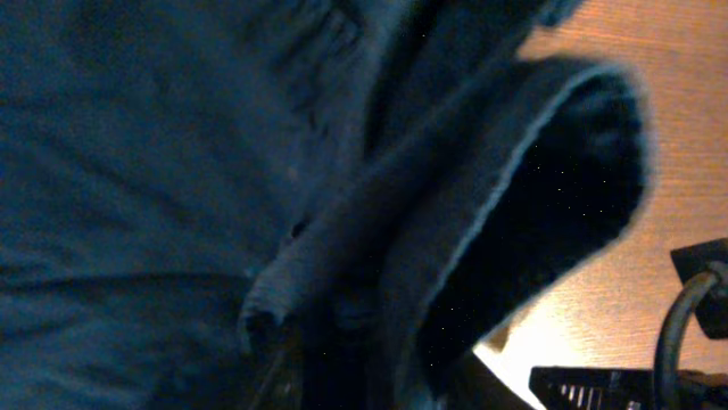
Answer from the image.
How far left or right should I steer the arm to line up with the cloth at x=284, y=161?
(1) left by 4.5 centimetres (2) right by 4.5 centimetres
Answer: (1) left by 4.5 centimetres
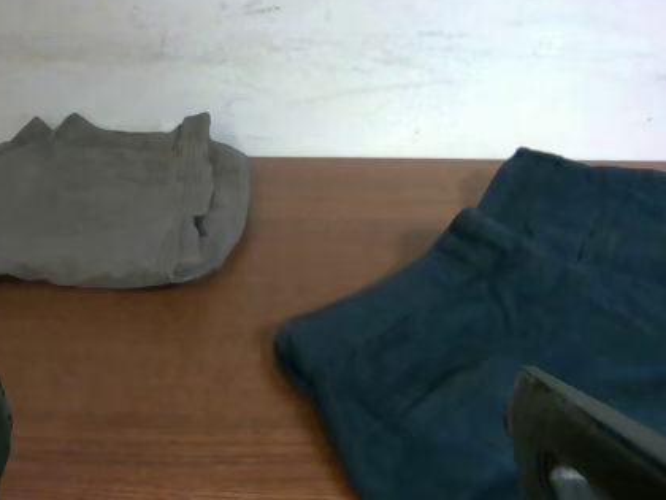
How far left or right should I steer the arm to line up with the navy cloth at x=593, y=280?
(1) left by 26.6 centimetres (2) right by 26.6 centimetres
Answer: (2) right by 26.6 centimetres
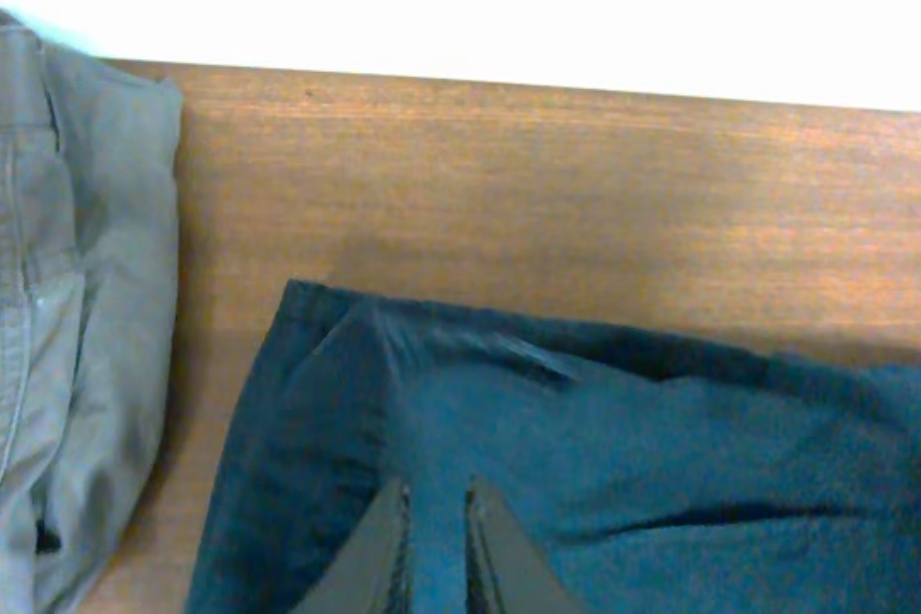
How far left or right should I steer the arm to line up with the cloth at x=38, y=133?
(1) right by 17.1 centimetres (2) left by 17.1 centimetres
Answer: (2) left by 17.1 centimetres
